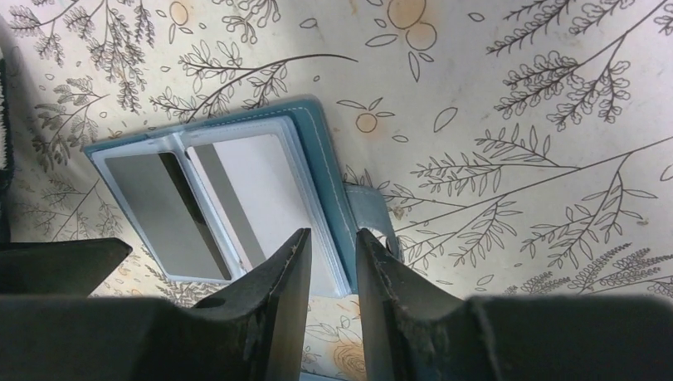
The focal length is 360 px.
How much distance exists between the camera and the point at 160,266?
0.238 m

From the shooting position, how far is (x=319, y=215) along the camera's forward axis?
16.0cm

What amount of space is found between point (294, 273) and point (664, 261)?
0.130 m

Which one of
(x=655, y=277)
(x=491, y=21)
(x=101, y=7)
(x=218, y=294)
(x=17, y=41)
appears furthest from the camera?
(x=17, y=41)

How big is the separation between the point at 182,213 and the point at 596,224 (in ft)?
0.625

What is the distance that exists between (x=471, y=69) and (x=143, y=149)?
0.529 ft

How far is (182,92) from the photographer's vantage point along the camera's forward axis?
16.7cm

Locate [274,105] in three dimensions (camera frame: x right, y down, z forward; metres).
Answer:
(-0.026, -0.036, 0.152)

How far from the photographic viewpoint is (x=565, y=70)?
107 millimetres

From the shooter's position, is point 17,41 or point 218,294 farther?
point 17,41

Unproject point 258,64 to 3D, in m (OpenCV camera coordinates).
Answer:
(-0.032, -0.051, 0.145)

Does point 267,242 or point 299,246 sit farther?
point 267,242

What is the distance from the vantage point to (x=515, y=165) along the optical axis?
5.01 inches

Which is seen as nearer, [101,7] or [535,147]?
[535,147]

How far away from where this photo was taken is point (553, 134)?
118 mm

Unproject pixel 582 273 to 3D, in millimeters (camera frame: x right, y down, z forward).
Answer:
(96, 32, 139)

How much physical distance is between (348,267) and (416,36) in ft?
0.352

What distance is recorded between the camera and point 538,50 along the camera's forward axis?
0.107 meters

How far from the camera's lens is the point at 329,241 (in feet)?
0.546

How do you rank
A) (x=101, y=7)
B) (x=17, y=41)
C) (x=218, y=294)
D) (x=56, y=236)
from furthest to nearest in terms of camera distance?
(x=56, y=236) → (x=17, y=41) → (x=101, y=7) → (x=218, y=294)

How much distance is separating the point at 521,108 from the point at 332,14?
71 millimetres

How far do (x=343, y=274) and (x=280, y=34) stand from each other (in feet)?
0.365

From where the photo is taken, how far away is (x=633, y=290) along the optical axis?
13.5cm
